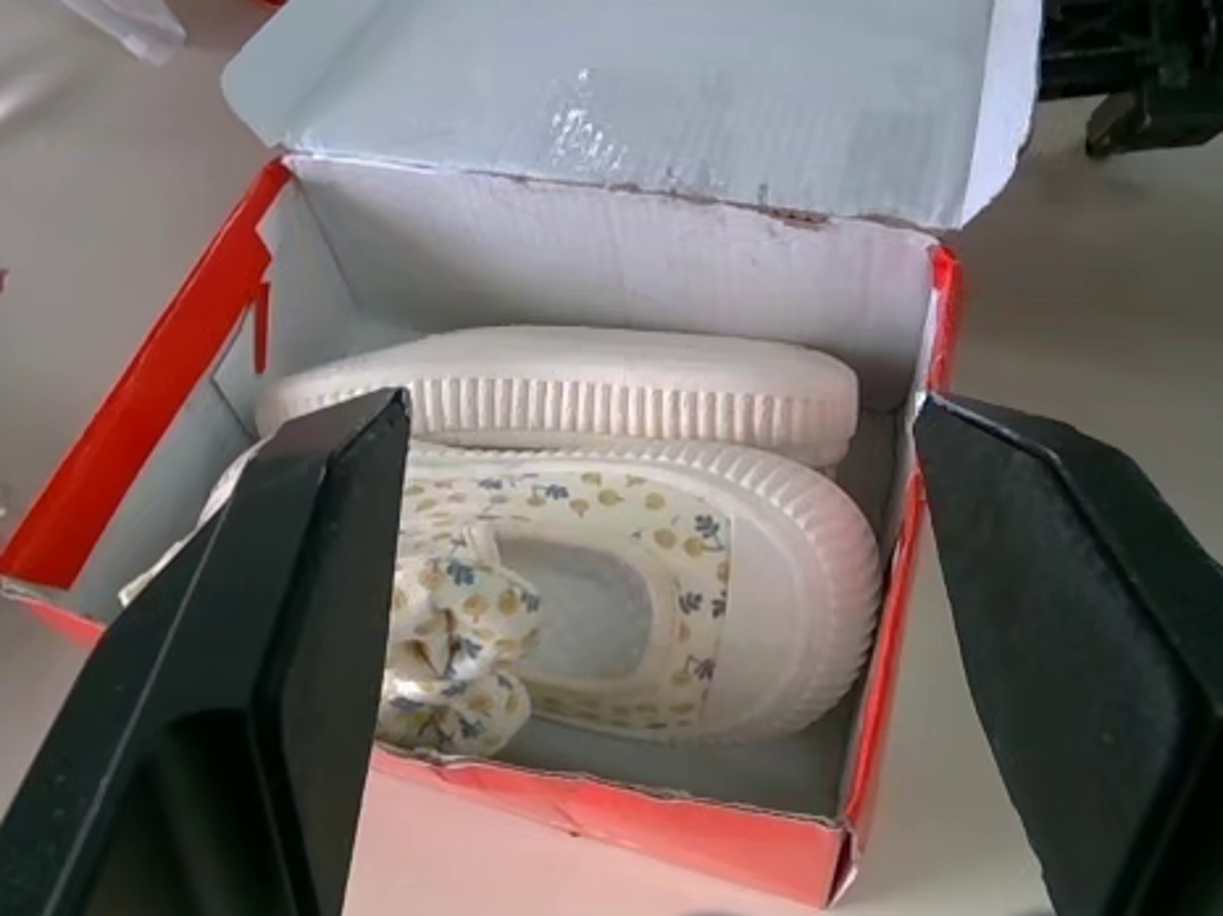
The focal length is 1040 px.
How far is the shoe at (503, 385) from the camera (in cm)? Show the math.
Real size ≈ 15.2 cm
Edges: (298, 374), (857, 406)
Size in the image = √((857 - 298)² + (406 - 374)²) = 560 px
Depth = focal length · real size / size in the image = 1040 · 15.2 / 560 = 28.2 cm
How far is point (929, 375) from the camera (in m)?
0.242
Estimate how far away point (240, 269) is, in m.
0.293
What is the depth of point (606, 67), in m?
0.299
